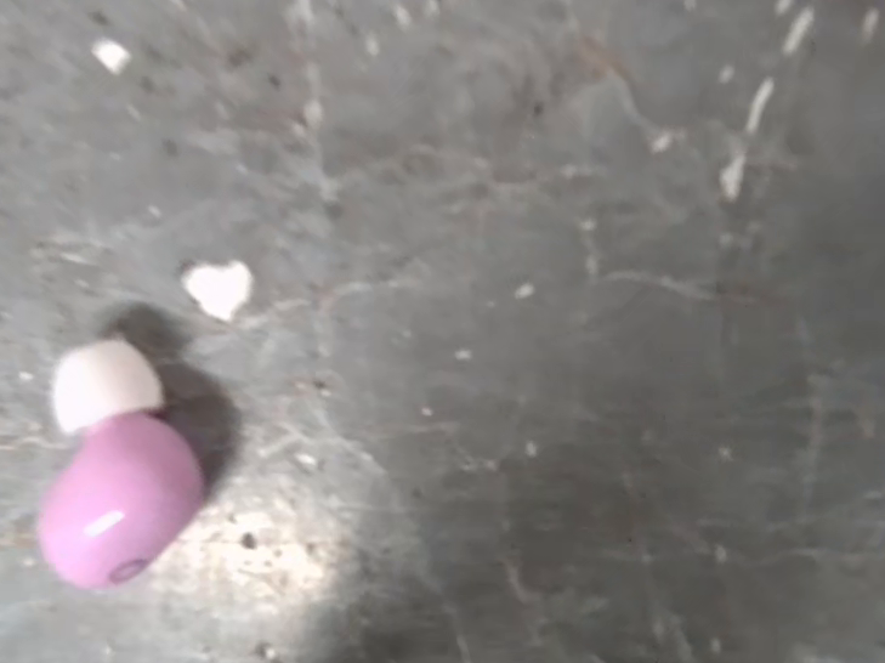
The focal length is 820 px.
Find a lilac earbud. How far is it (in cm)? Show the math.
Location: (124, 503)
Edges: (73, 461), (202, 475)
Span in the image = √((202 - 73)² + (475 - 461)²) = 130 px
Physical span ≈ 1.4 cm
Distance from the camera = focal length · physical span / span in the image = 820 · 1.4 / 130 = 8.8 cm
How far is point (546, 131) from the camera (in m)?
0.085
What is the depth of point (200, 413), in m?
0.101
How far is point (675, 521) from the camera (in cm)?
9.3
